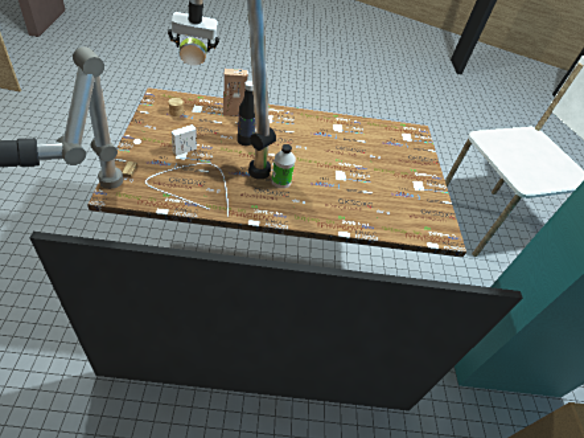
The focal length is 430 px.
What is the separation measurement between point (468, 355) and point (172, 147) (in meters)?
1.331

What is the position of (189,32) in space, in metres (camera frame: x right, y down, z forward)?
(-0.302, -0.549, 1.218)

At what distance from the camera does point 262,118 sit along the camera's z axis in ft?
4.030

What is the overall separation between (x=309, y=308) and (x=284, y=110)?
85.5 centimetres

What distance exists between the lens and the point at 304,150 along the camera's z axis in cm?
151.4

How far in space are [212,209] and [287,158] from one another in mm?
276

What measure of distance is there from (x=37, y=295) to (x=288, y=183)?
45.26 inches

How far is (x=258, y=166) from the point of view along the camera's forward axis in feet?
4.446

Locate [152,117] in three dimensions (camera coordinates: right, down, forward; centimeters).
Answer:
(-50.9, -37.2, 151.9)

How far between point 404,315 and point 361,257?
3.118ft

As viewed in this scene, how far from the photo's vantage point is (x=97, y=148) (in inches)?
45.71

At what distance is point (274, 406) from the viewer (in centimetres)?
156.5

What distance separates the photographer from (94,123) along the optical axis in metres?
1.101

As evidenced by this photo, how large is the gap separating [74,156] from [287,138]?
2.476ft

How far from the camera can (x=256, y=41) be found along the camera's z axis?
1082 mm

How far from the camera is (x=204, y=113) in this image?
157.6 cm

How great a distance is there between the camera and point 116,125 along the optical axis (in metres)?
2.454

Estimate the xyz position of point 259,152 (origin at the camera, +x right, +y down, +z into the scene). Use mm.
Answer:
(-102, -207, 1314)
